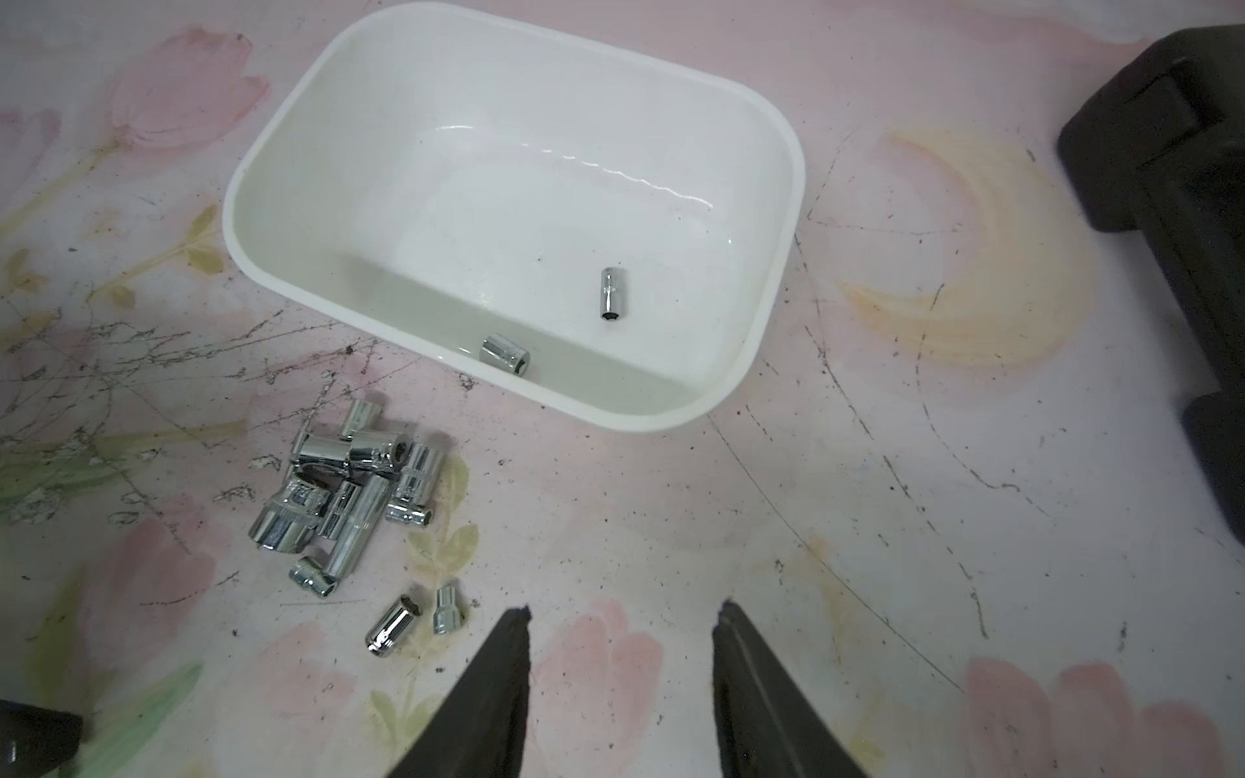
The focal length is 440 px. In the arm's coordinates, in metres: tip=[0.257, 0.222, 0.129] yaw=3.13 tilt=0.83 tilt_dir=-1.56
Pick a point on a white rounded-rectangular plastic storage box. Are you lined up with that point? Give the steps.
White rounded-rectangular plastic storage box: pixel (482, 157)
Going straight down, the gripper lands at: (622, 595)
Offset right in the picture: about -0.092 m
Offset up in the picture: about 0.237 m
Picture right, in the arm's axes = (cos(yaw), sin(yaw)) = (cos(3.13), sin(3.13)) = (-1.000, 0.012)
Picture up, in the arm's axes = (-sin(yaw), cos(yaw)) = (-0.012, -1.000)
Move = offset right * picture right + offset up * picture up = -0.092 * (-1.000, 0.012) + 0.237 * (-0.012, -1.000) = (0.089, -0.238) m
Goal = tip + move = (0.257, 0.222) + (0.089, -0.238) = (0.346, -0.016) m
Length of the move = sqrt(0.089^2 + (-0.238)^2) = 0.254 m
Lined up (within 0.02 m)? 0.254 >= 0.02, so no
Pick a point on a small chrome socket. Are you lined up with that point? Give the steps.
Small chrome socket: pixel (495, 347)
Going straight down, the gripper lands at: (622, 595)
Offset right in the picture: about -0.071 m
Offset up in the picture: about 0.115 m
Picture right, in the arm's axes = (cos(yaw), sin(yaw)) = (cos(3.13), sin(3.13)) = (-1.000, 0.012)
Picture up, in the arm's axes = (-sin(yaw), cos(yaw)) = (-0.012, -1.000)
Move = offset right * picture right + offset up * picture up = -0.071 * (-1.000, 0.012) + 0.115 * (-0.012, -1.000) = (0.070, -0.116) m
Goal = tip + move = (0.257, 0.222) + (0.070, -0.116) = (0.327, 0.106) m
Length of the move = sqrt(0.070^2 + (-0.116)^2) = 0.135 m
Lined up (within 0.02 m)? 0.135 >= 0.02, so no
